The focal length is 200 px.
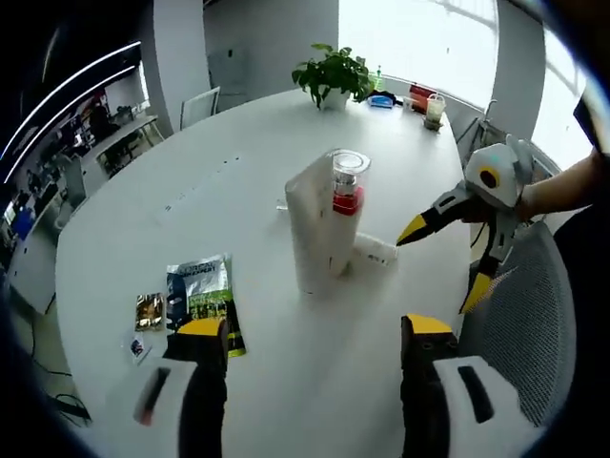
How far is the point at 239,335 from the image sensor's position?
21.6cm

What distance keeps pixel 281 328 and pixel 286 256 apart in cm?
11.1

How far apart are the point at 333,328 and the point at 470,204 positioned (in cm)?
23.7

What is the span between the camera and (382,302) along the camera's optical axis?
24.6cm

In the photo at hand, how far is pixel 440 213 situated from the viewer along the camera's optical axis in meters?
0.208

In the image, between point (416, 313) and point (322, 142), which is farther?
point (322, 142)

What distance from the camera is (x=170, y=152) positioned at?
1.981 ft

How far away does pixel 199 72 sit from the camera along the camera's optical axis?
1.783m

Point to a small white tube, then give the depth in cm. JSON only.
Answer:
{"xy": [375, 253], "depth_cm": 26.9}

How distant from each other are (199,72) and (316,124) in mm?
2512

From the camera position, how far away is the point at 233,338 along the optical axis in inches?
8.37

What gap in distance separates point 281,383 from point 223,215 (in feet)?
0.992

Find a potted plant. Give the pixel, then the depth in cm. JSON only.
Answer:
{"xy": [334, 72], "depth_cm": 66.4}

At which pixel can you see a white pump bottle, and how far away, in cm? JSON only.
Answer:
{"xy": [345, 212], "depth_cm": 18.7}

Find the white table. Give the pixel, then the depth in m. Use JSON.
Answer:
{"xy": [191, 191], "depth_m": 0.417}

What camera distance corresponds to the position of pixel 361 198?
19.7 centimetres

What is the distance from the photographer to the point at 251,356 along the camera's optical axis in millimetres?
200

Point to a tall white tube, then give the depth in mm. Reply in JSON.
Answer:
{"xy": [310, 229], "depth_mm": 145}

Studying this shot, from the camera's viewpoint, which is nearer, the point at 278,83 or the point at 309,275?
the point at 309,275

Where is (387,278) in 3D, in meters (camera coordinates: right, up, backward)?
(0.114, -0.073, -0.272)

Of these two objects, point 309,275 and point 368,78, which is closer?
point 309,275

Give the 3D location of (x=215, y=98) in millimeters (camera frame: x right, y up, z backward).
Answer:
(-635, 878, -1050)
